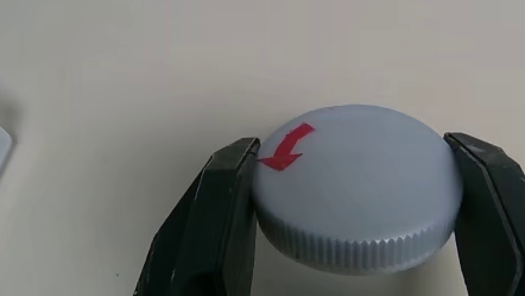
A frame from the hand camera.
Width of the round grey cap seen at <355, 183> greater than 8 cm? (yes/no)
no

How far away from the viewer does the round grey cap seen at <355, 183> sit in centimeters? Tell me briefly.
I'd say 10.3 cm.

